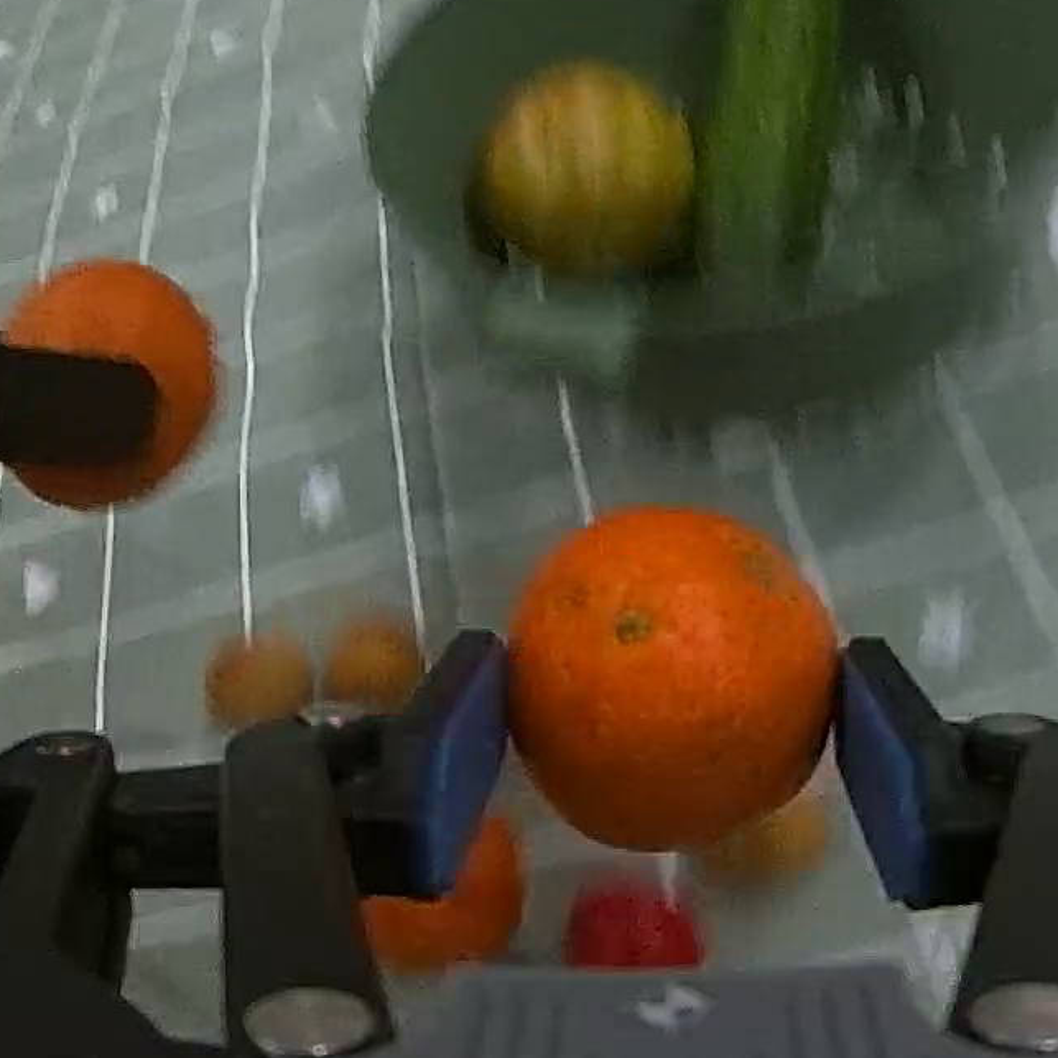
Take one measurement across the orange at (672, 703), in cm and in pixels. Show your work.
Real span ≈ 4.0 cm
Opposite edges: (672, 509), (672, 849)
Apparent span = 849 - 509 = 340 px
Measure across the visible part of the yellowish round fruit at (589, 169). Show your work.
Real span ≈ 5.9 cm
Opposite edges: (479, 169), (693, 169)
Apparent span = 693 - 479 = 214 px
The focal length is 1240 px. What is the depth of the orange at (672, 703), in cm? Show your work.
Distance = focal length × real span / apparent span = 1240 × 4.0 / 340 = 14.6 cm
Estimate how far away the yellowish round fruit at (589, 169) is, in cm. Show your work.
Distance = focal length × real span / apparent span = 1240 × 5.9 / 214 = 34.2 cm
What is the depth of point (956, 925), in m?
0.233
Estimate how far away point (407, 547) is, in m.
0.323
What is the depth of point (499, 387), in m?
0.352
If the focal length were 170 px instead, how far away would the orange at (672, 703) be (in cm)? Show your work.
Distance = focal length × real span / apparent span = 170 × 4.0 / 340 = 2.0 cm
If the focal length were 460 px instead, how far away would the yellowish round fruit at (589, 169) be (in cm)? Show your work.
Distance = focal length × real span / apparent span = 460 × 5.9 / 214 = 12.7 cm
